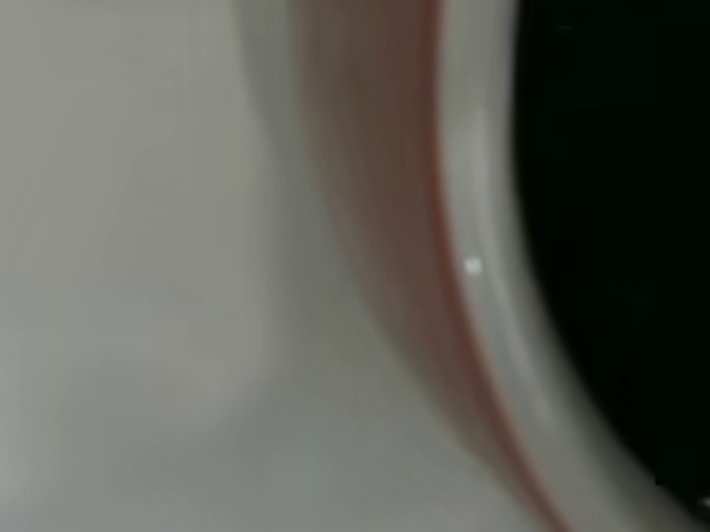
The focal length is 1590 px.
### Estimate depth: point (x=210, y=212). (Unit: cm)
Around 18.3 cm

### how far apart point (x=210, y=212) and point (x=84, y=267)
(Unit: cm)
Around 1.6 cm

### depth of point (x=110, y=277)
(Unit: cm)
Around 18.4 cm

